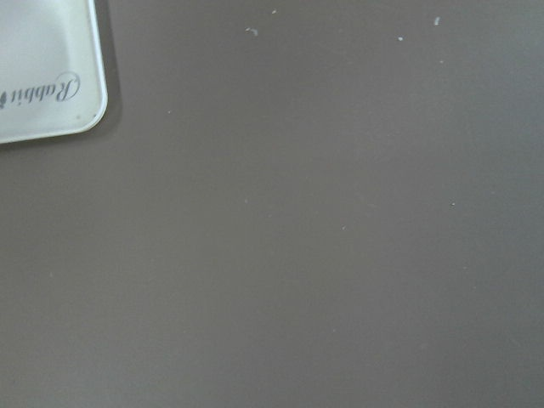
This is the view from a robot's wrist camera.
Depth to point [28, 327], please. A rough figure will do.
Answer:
It's 0.39 metres away.
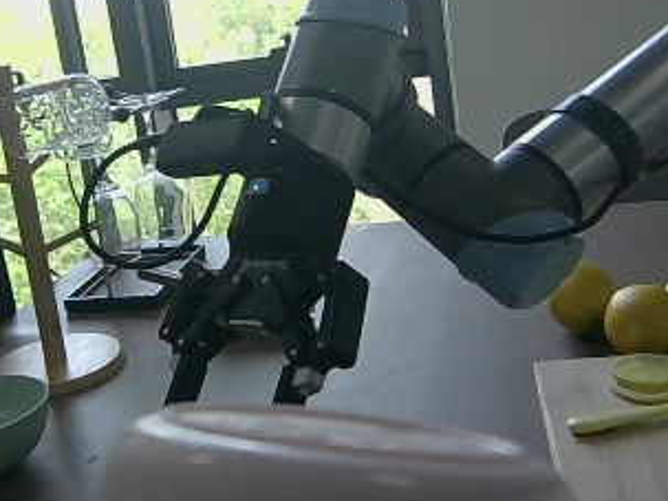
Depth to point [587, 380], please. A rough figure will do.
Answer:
It's 0.92 metres away.
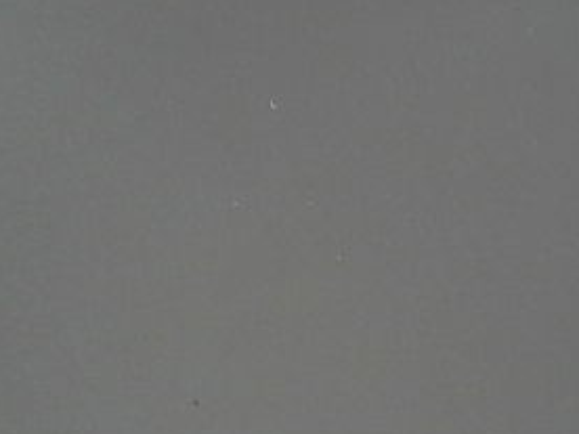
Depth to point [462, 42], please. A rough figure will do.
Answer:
It's 0.38 metres away.
